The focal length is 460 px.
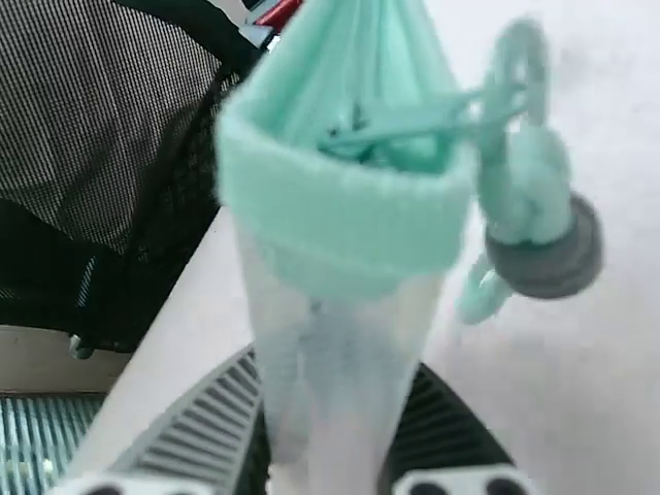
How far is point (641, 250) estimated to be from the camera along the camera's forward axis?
6.86 inches

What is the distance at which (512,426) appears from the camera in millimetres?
180

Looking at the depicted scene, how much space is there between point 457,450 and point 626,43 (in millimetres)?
200

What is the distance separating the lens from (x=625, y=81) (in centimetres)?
19.6

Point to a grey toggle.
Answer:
(546, 250)

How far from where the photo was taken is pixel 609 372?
0.548 feet

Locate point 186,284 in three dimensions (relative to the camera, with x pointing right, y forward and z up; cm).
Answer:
(-10.1, 32.6, -2.5)

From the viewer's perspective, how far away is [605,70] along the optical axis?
0.202m

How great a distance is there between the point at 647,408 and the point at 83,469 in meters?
0.341

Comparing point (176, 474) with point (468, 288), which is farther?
point (468, 288)

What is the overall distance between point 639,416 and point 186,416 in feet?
0.498

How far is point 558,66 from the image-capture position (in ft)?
0.705

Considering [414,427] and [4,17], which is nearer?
[414,427]

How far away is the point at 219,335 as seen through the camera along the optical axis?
291mm

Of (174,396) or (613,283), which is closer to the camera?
(613,283)

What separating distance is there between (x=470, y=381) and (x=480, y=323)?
0.024 metres

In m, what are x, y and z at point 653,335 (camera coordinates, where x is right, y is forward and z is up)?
(0.113, 0.163, -0.031)

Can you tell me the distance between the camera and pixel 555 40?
220 millimetres
